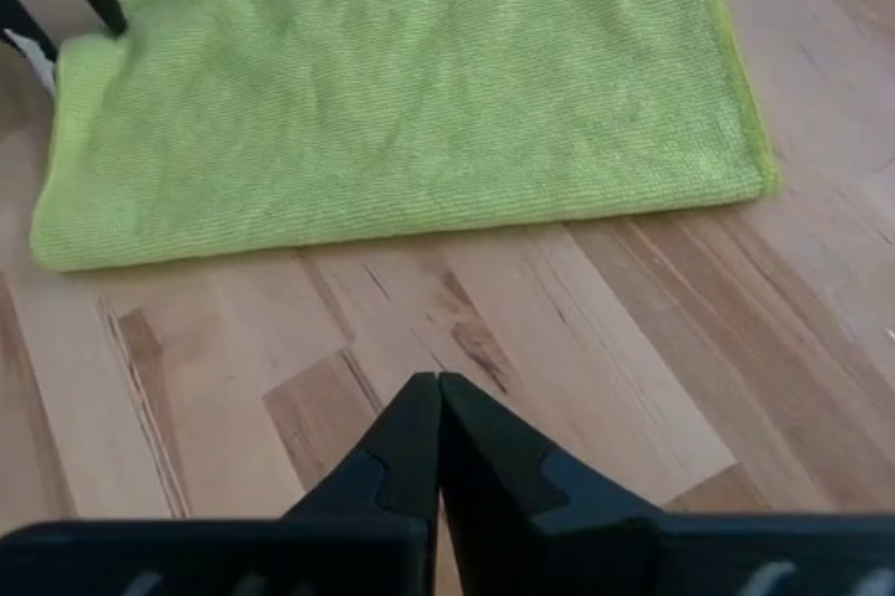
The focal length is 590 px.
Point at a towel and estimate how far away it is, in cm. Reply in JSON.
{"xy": [395, 125], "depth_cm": 24.6}
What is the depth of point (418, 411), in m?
0.087
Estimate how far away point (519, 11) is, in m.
0.247
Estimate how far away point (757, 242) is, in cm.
20.1
